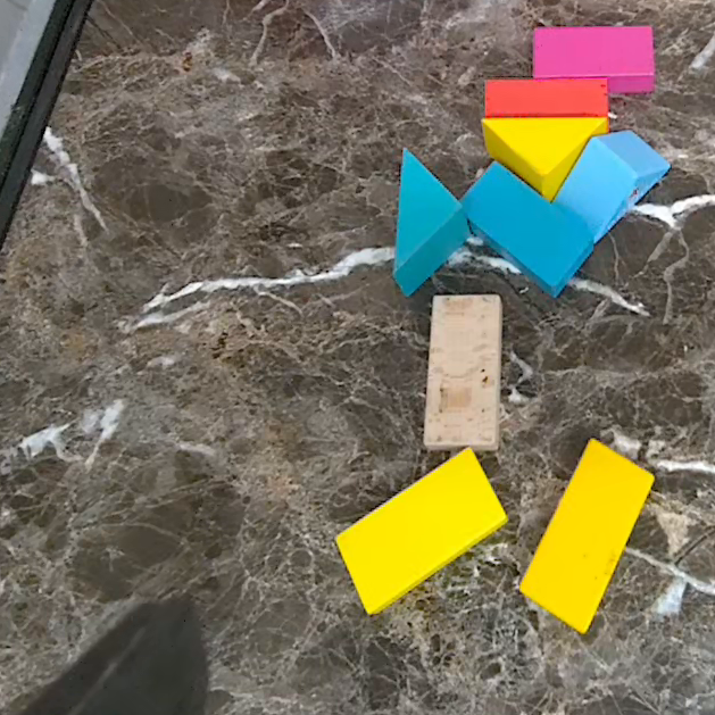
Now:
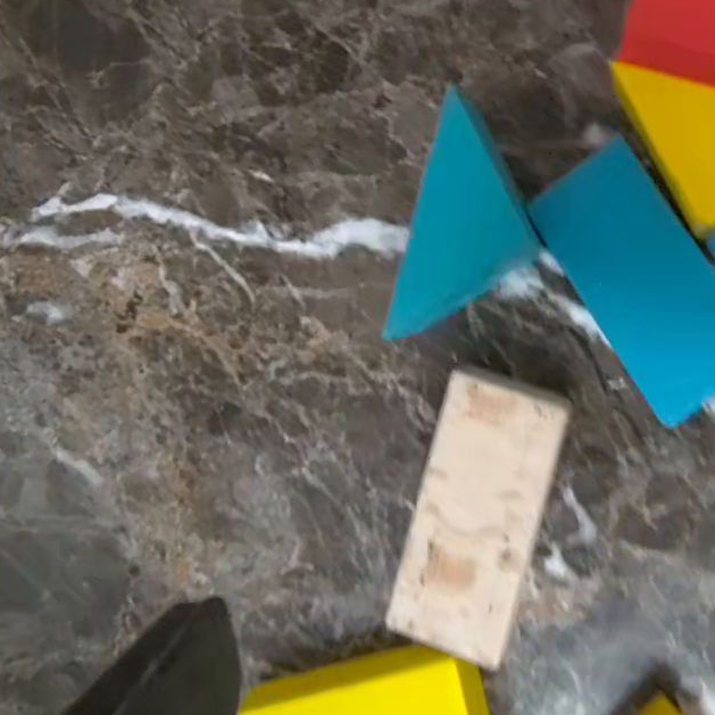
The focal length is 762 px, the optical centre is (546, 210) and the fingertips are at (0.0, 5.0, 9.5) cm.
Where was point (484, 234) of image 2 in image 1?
[441, 211]
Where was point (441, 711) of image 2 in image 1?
[468, 478]
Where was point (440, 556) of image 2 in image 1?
[448, 393]
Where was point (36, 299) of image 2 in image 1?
[153, 357]
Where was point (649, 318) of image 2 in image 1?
[531, 238]
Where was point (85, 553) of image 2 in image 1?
[209, 501]
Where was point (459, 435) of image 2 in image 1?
[444, 327]
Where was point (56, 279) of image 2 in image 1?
[165, 341]
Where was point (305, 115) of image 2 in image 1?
[315, 207]
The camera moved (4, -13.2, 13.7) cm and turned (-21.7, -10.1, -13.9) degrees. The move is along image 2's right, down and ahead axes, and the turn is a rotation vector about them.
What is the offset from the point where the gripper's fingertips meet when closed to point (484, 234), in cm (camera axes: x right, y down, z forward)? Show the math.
In image 1: (441, 211)
Lens distortion: small
Without the rotation = (441, 211) rotated by (21.7, 10.1, 13.9) degrees = (614, -100)
Disparity in y = -100 - 234 = -334 px
Pixels from centre = -100 - 210 = -310 px
Depth = (focal length * move down - pixels from centre * move ahead) / disparity = (762 * (-13.2) - (-310) * 13.7) / (-334) = (-10058.4 - (-4247)) / (-334) = -5811.4 / (-334) = 17.4 cm
Right of the camera = (x - centre x) * depth / focal length = (484 - 546) * 17.4 / 762 = -1.4 cm
Down from the camera = (y - centre y) * depth / focal length = (234 - 210) * 17.4 / 762 = 0.5 cm
From the fingertips = (right, down, depth) - fingertips = (-1.4, 0.5, 17.4) - (0.0, 5.0, 9.5) = (-1.4, -4.5, 7.9) cm
Between the fingers? no
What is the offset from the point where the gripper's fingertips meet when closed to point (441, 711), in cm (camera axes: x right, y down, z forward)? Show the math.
In image 1: (468, 478)
Lens distortion: small
Without the rotation = (468, 478) rotated by (21.7, 10.1, 13.9) degrees = (579, 172)
Disparity in y = 172 - 711 = -539 px
Pixels from centre = 172 - 210 = -38 px
Depth = (focal length * move down - pixels from centre * move ahead) / disparity = (762 * (-13.2) - (-38) * 13.7) / (-539) = (-10058.4 - (-520.6)) / (-539) = -9537.8 / (-539) = 17.7 cm
Right of the camera ≈ -2.4 cm
Down from the camera ≈ 10.9 cm
From the fingertips = (right, down, depth) - fingertips = (-2.4, 10.9, 17.7) - (0.0, 5.0, 9.5) = (-2.4, 5.9, 8.2) cm
Between the fingers? no
